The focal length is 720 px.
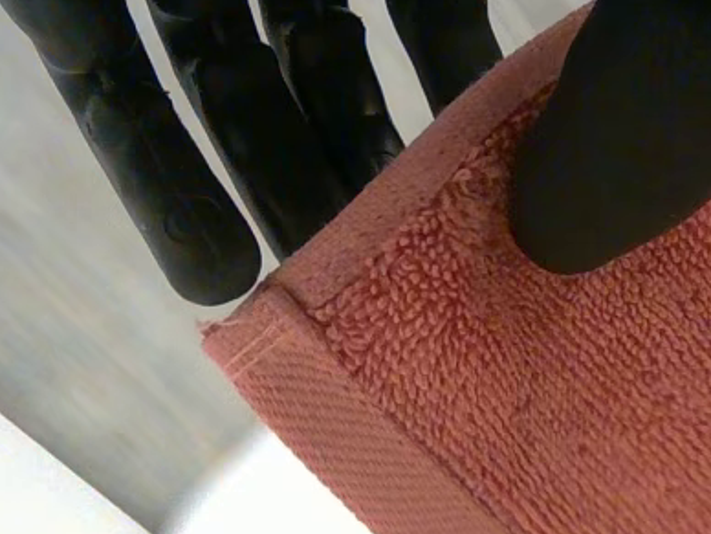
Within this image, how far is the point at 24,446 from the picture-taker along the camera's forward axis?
595 mm

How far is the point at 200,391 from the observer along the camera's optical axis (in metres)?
0.656

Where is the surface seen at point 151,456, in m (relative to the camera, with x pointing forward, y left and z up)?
(0.656, 0.184, -0.171)

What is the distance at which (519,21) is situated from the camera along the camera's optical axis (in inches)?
26.24

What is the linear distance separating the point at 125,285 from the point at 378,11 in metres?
0.321

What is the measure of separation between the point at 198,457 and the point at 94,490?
0.092m

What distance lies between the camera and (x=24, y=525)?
1.680ft

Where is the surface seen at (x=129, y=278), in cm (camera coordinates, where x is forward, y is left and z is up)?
(62.6, 19.2, -1.0)

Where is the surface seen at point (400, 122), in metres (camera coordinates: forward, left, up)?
(0.657, -0.041, 0.131)

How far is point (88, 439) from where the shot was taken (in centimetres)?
64.1

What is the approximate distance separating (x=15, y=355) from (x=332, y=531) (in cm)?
32.6

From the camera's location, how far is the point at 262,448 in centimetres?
63.9

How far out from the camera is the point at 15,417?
62.5 cm

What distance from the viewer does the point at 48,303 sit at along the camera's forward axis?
0.615 meters

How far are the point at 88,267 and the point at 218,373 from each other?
0.474ft

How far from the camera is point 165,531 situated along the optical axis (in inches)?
25.59
